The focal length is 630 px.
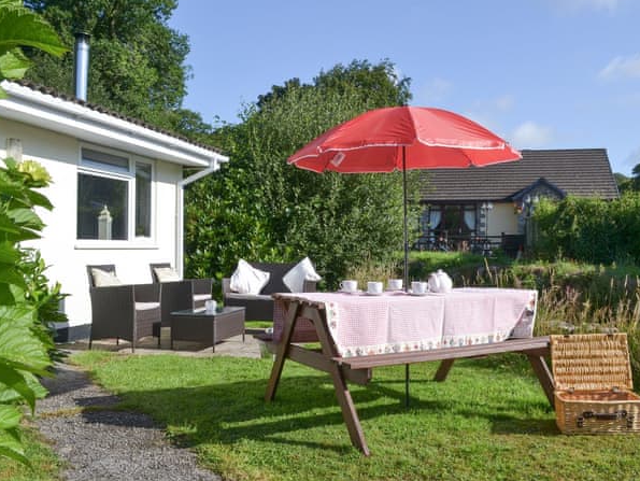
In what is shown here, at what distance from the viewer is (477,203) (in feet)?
98.7

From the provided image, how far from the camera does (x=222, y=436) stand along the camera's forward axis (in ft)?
13.6

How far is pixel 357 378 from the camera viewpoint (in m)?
3.98

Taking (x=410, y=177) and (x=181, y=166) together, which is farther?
(x=410, y=177)

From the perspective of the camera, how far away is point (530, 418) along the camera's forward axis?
4.64m

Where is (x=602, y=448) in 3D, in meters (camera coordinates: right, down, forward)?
(1.77, 1.30, 3.97)

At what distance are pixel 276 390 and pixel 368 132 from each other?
2.26m

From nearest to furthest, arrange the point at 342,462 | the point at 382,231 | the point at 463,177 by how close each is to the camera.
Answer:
the point at 342,462
the point at 382,231
the point at 463,177

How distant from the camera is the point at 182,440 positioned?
4.07m

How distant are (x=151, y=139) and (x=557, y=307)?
599 centimetres

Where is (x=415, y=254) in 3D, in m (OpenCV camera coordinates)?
(2.20, 0.32, 14.55)

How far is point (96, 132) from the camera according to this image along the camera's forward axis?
7.99 metres

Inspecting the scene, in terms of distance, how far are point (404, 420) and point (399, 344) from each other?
618 millimetres

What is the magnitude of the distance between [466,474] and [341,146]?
7.55ft

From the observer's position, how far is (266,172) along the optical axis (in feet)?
40.1

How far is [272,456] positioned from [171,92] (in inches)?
1180

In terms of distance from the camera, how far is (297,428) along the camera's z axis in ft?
14.2

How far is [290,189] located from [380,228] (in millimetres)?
1886

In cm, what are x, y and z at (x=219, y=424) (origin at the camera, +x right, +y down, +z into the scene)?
(-70, 129, 442)

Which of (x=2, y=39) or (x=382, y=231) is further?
(x=382, y=231)

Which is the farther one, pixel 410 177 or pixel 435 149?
pixel 410 177

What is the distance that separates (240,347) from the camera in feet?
25.5

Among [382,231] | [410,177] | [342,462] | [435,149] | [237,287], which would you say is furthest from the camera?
[410,177]
